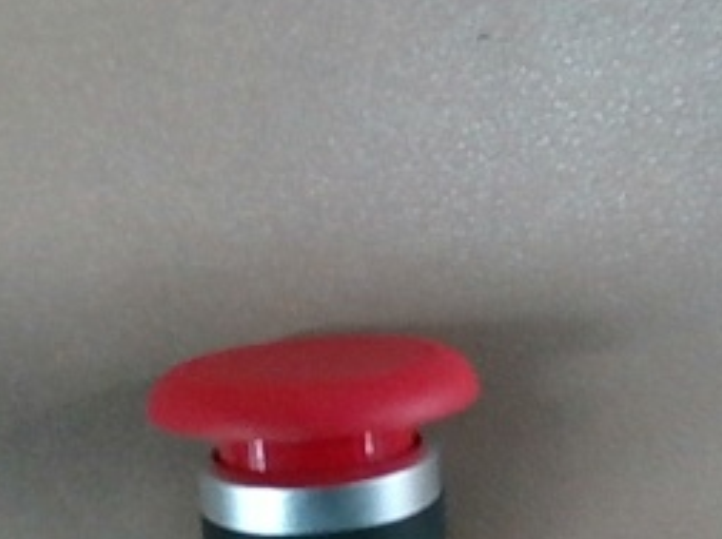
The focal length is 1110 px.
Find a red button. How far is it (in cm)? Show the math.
Pixel: (301, 409)
Edges: (165, 429), (477, 390)
Size in the image = √((477 − 165)² + (429 − 390)²) = 314 px
Real size ≈ 3.7 cm
Distance = focal length × real size ÷ size in the image = 1110 × 3.7 ÷ 314 = 13.1 cm
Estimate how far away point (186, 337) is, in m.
0.15
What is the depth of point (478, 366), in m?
0.15
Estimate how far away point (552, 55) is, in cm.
14.3
